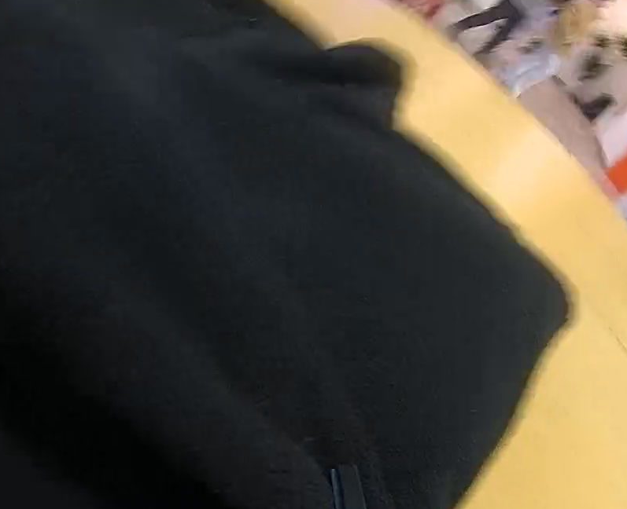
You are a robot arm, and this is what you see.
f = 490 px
Operator: Depth estimate for the spot at pixel (122, 210), please. Answer in a sentence.
Robot: The depth of the spot at pixel (122, 210) is 4.2 inches.
Operator: Camera-to-spot at pixel (225, 488) range? Answer in a sentence.
Robot: The spot at pixel (225, 488) has a depth from the camera of 3.2 inches.
Operator: please estimate depth for the spot at pixel (165, 446)
Answer in a sentence.
Robot: From the viewpoint of this photo, the spot at pixel (165, 446) is 3.3 inches away.
Operator: The spot at pixel (390, 293) is how far from the camera? Answer in a sentence.
Robot: The range from the camera to the spot at pixel (390, 293) is 5.9 inches.
Operator: Say the depth of the spot at pixel (123, 368). Answer in a sentence.
Robot: Seen from the camera, the spot at pixel (123, 368) lies at a depth of 3.4 inches.
Operator: Camera distance of the spot at pixel (68, 387)? Answer in a sentence.
Robot: From where the picture was taken, the spot at pixel (68, 387) is about 3.3 inches away.
